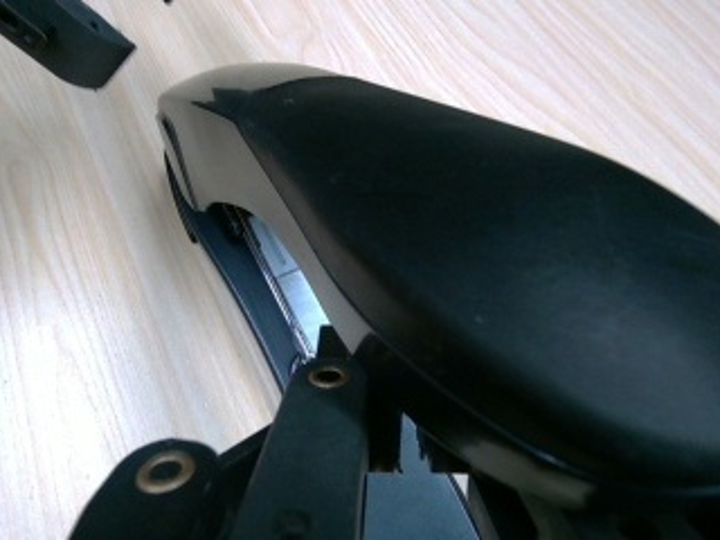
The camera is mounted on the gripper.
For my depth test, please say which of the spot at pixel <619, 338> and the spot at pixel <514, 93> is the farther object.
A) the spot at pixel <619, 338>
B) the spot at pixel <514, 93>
B)
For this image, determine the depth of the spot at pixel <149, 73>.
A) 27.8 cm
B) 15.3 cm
A)
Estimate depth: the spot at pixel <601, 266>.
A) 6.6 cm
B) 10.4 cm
A)
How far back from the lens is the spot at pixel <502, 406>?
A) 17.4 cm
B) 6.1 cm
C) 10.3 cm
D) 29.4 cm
B)
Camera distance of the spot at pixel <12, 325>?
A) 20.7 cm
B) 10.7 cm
A)
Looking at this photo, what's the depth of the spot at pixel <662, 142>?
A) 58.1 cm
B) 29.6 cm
B)
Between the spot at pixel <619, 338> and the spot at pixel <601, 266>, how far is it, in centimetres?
1.1 cm
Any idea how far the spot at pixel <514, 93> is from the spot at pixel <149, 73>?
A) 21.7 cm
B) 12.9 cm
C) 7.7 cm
A)
